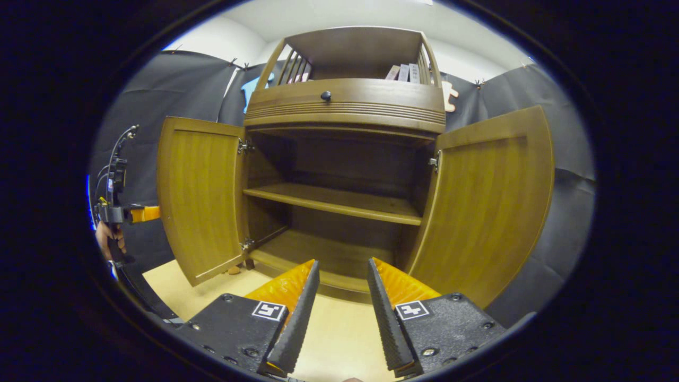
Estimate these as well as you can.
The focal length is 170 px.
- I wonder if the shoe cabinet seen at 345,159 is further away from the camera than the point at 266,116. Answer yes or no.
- yes
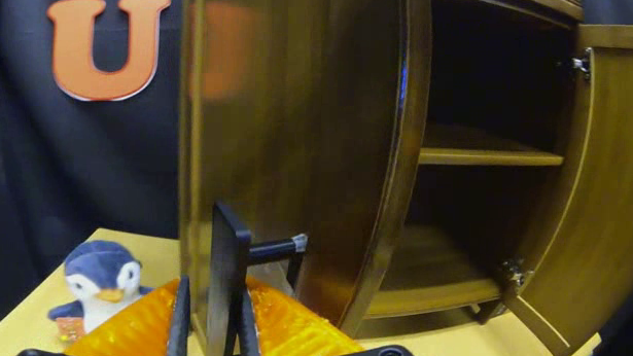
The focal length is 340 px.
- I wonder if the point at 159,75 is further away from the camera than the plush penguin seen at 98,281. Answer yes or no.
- yes
